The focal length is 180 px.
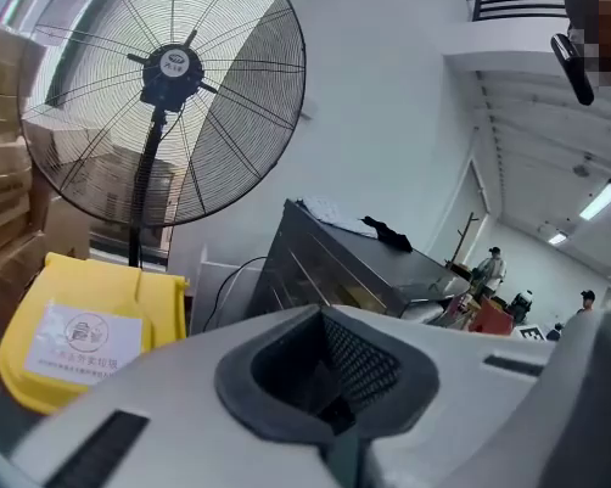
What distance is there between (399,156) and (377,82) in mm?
517

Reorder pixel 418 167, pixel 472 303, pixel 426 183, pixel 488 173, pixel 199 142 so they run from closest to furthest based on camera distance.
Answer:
pixel 199 142, pixel 418 167, pixel 426 183, pixel 488 173, pixel 472 303

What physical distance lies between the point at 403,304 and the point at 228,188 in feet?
1.749

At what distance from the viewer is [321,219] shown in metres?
0.488

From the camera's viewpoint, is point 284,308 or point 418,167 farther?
point 418,167

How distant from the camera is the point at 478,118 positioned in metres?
1.289

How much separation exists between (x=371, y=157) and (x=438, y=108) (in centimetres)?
87.0

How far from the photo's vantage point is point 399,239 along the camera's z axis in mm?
639

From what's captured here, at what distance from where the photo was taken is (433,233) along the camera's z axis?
1.890m

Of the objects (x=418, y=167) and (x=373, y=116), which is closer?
(x=373, y=116)

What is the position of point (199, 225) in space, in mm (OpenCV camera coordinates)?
(-473, -71, 759)

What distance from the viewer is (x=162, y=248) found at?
104.4 centimetres

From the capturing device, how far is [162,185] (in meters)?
0.445

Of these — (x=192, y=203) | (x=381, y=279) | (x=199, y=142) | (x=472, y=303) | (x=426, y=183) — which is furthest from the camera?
(x=472, y=303)

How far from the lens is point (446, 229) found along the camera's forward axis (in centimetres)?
218.5

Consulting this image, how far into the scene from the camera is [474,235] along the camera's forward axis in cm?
349.1

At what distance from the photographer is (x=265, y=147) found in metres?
0.521

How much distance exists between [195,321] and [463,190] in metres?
3.248

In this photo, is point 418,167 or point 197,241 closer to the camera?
point 197,241

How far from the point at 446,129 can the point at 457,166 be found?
1.905ft

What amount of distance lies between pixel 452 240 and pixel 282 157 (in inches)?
123.57

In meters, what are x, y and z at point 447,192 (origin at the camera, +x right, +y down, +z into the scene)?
(1.572, -0.529, 1.645)

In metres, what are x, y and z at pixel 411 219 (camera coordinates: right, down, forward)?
(0.969, -0.204, 1.502)
